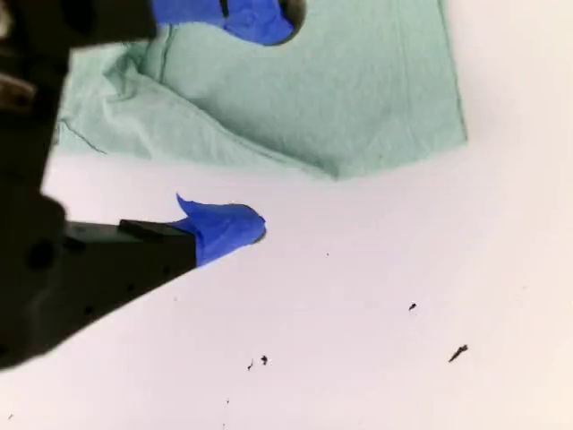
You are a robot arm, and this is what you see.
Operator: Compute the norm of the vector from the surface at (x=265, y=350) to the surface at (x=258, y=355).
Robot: 6 mm.
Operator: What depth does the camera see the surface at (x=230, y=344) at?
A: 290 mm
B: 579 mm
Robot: A
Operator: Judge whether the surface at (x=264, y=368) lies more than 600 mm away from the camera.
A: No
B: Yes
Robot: A
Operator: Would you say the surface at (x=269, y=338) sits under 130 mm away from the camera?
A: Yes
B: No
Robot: B
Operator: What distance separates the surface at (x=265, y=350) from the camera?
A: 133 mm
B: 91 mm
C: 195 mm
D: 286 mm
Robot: D
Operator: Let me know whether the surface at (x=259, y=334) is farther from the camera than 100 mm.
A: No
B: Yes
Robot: B
